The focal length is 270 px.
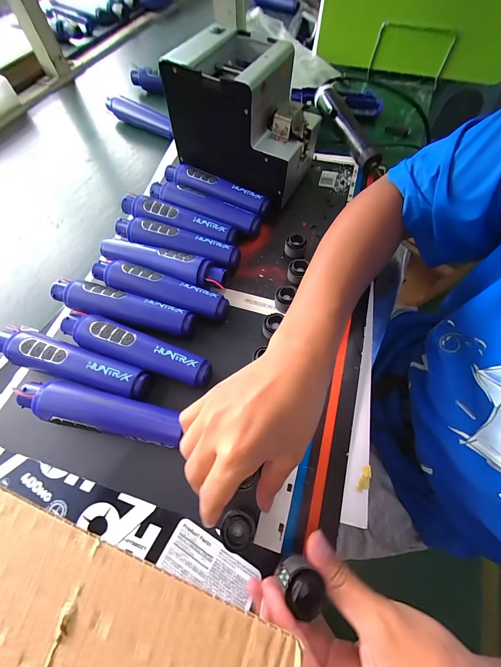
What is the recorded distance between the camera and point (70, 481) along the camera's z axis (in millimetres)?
257

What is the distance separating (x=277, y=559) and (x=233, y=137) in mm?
470

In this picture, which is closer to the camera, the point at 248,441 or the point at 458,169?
the point at 248,441

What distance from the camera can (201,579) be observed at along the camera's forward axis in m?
0.23

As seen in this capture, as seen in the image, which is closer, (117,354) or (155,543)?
(155,543)

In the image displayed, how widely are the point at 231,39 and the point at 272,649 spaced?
574 mm

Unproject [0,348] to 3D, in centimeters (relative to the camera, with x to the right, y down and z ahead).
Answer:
(-27.1, 1.6, 28.9)

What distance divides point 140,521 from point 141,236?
323mm

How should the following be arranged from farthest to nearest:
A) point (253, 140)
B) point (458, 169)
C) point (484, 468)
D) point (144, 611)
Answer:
point (253, 140) → point (484, 468) → point (458, 169) → point (144, 611)

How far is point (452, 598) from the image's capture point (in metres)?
0.80

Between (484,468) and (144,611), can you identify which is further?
(484,468)

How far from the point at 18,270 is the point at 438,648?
57.2 centimetres

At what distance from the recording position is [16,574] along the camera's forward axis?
0.523 feet

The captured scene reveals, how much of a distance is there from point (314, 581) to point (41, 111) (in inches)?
35.96

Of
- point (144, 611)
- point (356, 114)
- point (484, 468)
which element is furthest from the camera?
point (356, 114)

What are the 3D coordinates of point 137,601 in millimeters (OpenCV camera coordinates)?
(-63, 150, 149)

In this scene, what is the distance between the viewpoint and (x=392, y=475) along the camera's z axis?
39.2 cm

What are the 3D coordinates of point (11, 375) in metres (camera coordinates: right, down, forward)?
(-0.266, 0.047, 0.297)

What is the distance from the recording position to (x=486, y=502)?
0.861ft

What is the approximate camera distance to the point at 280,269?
14.51 inches

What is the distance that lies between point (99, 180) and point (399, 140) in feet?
1.79

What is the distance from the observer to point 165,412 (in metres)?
0.27

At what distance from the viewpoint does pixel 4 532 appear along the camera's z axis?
0.17m
